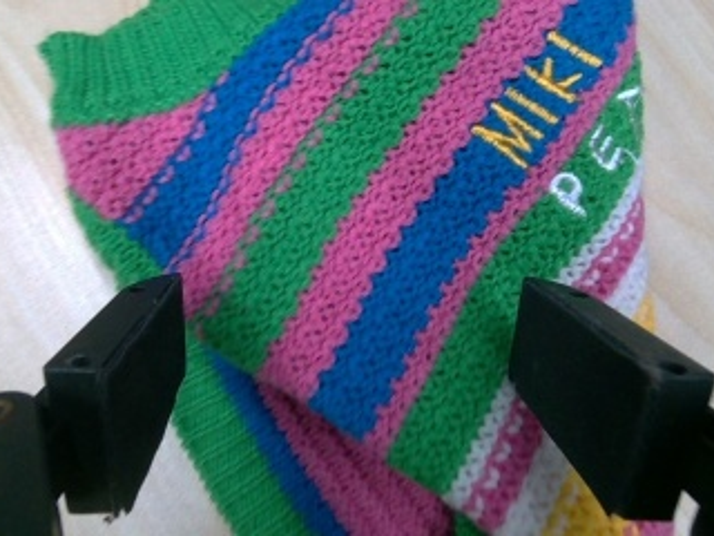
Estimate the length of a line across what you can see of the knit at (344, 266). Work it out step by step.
Physical span ≈ 10.8 cm
Edge pixels: (112, 266), (645, 266)
Apparent span = 645 - 112 = 533 px
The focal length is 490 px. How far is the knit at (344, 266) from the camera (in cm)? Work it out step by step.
Distance from the camera = focal length * physical span / apparent span = 490 * 10.8 / 533 = 9.9 cm
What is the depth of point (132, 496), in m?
0.07
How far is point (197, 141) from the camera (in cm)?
10.0
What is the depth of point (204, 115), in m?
0.10
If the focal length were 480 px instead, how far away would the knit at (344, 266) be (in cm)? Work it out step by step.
Distance from the camera = focal length * physical span / apparent span = 480 * 10.8 / 533 = 9.7 cm
